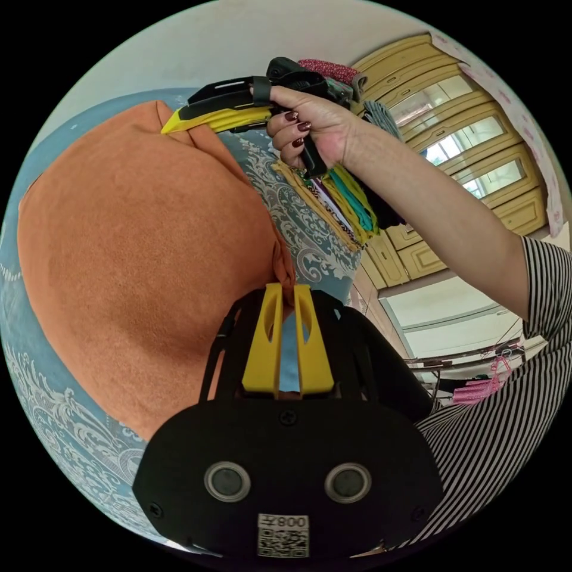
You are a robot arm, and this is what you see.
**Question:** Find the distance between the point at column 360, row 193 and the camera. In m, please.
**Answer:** 0.369

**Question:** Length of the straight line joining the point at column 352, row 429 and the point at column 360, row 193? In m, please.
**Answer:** 0.473

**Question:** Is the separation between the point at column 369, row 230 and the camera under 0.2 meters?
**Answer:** no

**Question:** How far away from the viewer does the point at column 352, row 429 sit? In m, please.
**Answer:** 0.042

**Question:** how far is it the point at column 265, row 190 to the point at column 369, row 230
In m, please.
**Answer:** 0.285

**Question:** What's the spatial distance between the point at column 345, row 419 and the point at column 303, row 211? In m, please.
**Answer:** 0.423

